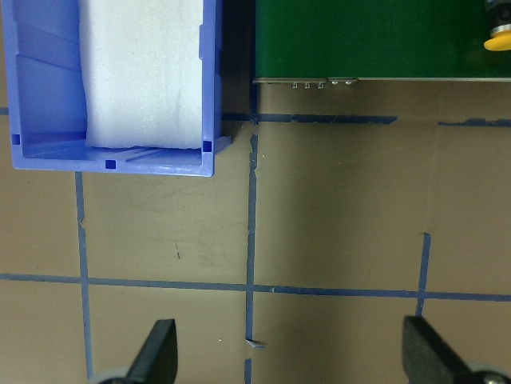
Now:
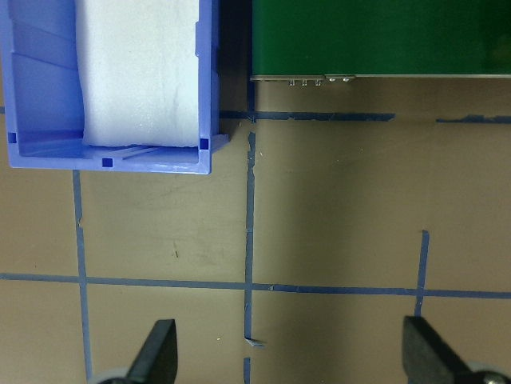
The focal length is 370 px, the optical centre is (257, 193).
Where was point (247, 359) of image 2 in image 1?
[249, 361]
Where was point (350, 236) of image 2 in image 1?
[352, 238]
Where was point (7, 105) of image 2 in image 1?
[11, 106]
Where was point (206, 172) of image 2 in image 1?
[209, 174]
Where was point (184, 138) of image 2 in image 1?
[187, 140]
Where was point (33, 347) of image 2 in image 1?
[34, 348]
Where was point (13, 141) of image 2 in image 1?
[17, 142]
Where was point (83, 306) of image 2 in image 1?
[84, 306]
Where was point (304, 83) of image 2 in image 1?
[307, 86]
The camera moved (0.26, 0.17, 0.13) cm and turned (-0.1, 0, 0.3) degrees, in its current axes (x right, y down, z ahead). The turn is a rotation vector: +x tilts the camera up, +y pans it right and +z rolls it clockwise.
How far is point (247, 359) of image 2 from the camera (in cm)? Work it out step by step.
Same point in image 1: (249, 361)
Lens distortion: small
With the camera's turn undone = (249, 361) rotated by (0.1, 0, -0.3) degrees = (250, 360)
Disparity in x = 250 − 247 = 3 px, too small to triangulate
Depth by eye ≈ 54.9 cm
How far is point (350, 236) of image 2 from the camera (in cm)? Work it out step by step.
Same point in image 1: (352, 238)
Lens distortion: small
With the camera's turn undone = (352, 238) rotated by (0.1, 0, -0.3) degrees = (352, 237)
Disparity in x = 352 − 350 = 2 px, too small to triangulate
Depth by eye ≈ 50.8 cm
